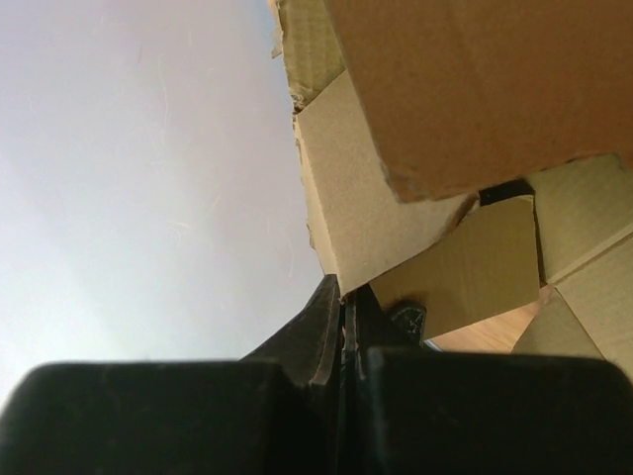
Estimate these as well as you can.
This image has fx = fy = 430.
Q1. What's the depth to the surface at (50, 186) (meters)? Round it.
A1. approx. 0.62 meters

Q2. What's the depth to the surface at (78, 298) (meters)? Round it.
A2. approx. 0.65 meters

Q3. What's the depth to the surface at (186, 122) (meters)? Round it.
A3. approx. 0.63 meters

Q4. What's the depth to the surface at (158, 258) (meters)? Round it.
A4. approx. 0.65 meters

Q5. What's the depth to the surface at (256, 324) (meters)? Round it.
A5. approx. 0.69 meters

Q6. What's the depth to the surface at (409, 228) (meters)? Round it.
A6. approx. 0.10 meters

